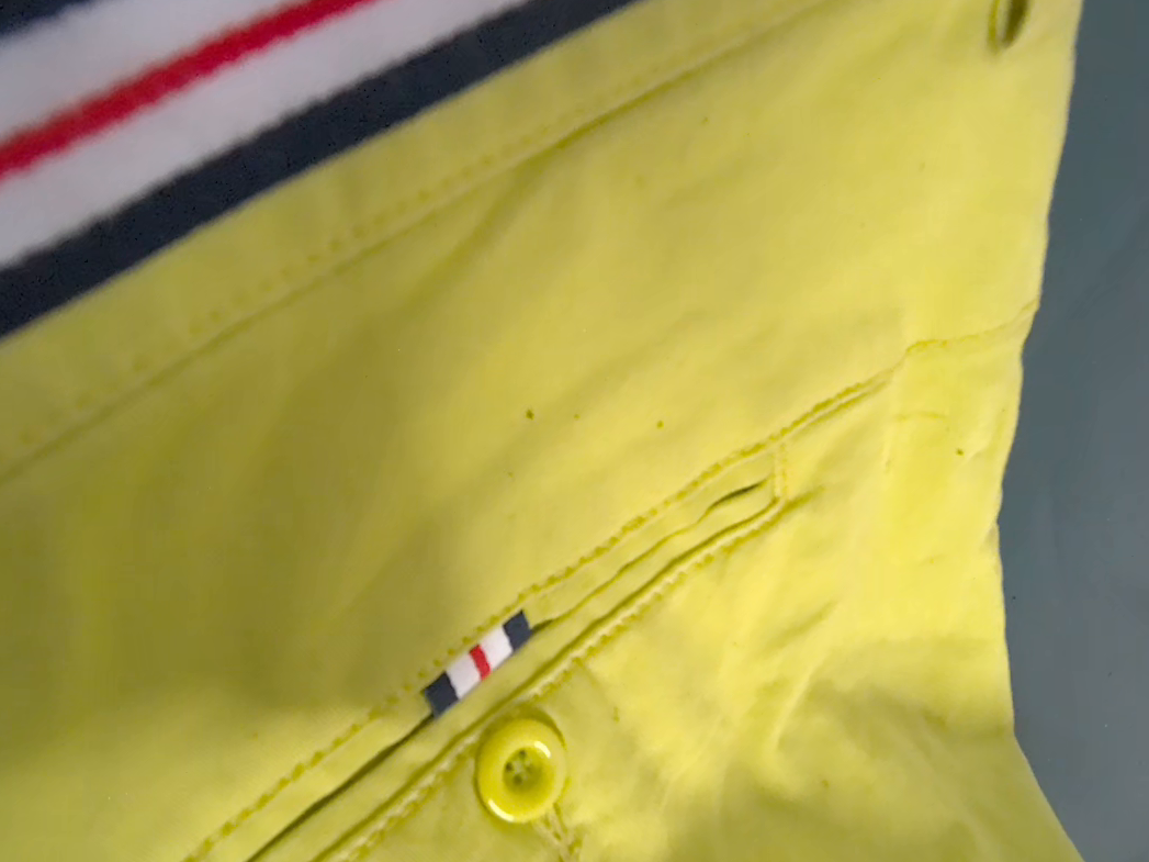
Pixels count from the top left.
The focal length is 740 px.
How wide must the gripper open to fit around the back pocket button at (521,772) (inches)?
0.5 inches
distance from the small striped tag at (477,662) to the back pocket button at (521,772) (inches)?
0.8 inches
